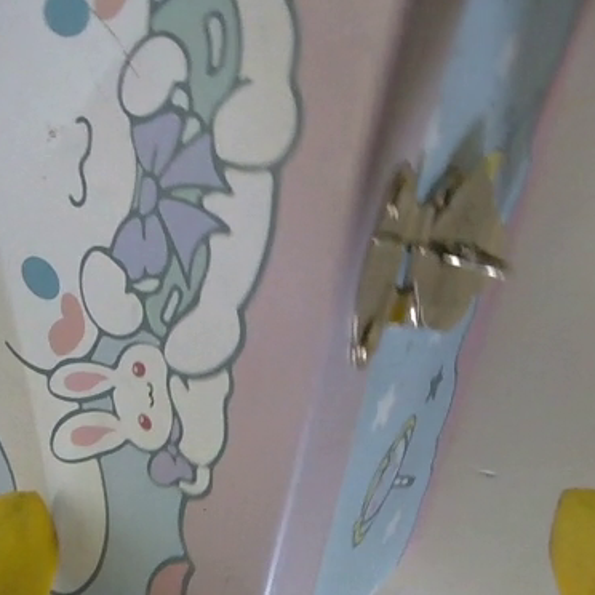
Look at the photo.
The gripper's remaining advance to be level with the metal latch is 13 millimeters.
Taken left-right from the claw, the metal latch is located 19 millimeters right.
